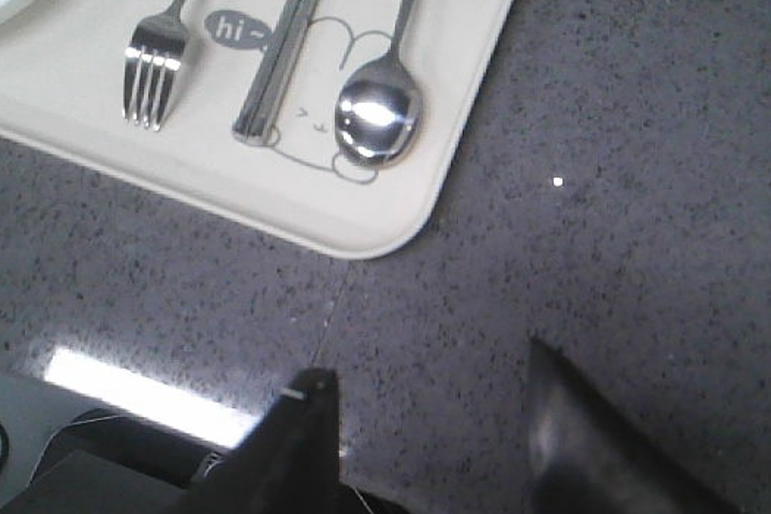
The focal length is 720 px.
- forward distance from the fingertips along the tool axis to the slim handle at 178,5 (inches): 9.5
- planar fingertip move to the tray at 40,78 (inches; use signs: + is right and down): [-6.9, -0.6]
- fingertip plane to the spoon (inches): 8.3
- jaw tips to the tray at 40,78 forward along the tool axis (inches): 9.0
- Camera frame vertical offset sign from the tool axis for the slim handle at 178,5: up
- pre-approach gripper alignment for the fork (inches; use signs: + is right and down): [-4.7, -1.3]
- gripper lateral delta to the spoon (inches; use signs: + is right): -0.9
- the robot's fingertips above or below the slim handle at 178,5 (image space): below
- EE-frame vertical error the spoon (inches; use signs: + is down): -0.3
